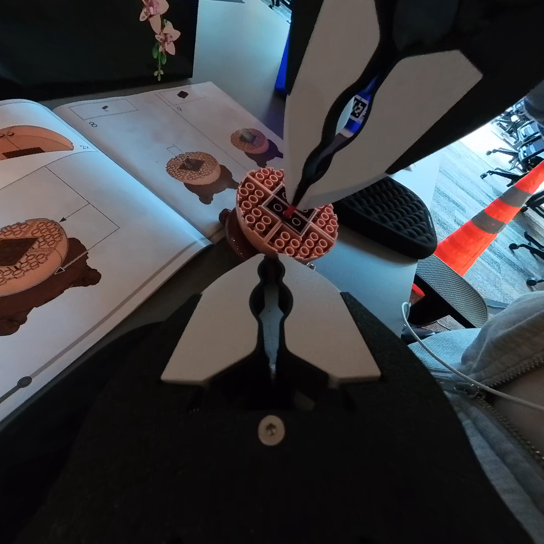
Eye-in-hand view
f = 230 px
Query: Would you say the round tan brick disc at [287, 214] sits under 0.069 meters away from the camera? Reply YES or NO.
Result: NO.
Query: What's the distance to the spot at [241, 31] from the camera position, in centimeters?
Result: 43.5 centimeters.
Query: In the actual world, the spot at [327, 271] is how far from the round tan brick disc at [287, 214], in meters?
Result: 0.091 meters.
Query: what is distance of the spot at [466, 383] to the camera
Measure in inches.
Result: 6.5 inches.
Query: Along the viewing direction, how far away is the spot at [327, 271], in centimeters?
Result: 22.5 centimeters.
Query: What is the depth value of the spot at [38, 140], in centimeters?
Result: 16.4 centimeters.
